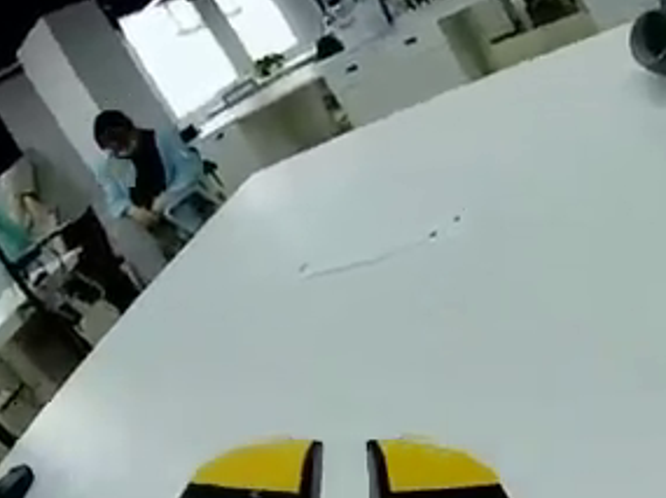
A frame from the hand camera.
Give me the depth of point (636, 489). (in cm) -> 20.8 cm
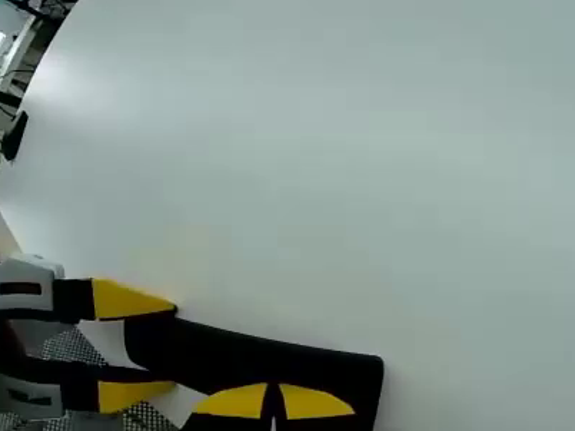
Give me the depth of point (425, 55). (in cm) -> 14.2 cm
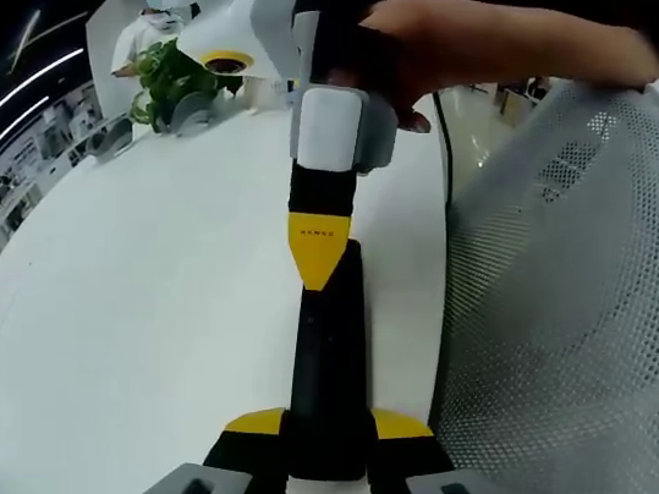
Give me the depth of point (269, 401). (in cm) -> 11.9 cm
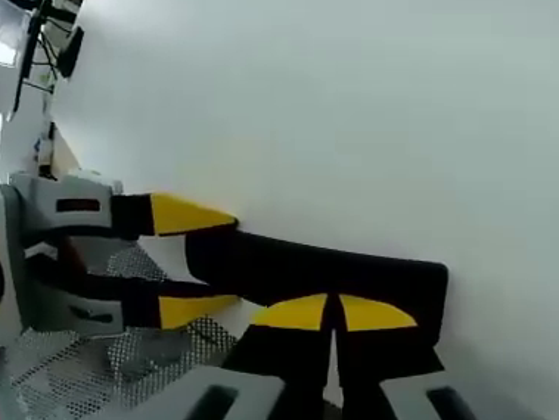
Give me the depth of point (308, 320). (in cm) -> 9.7 cm
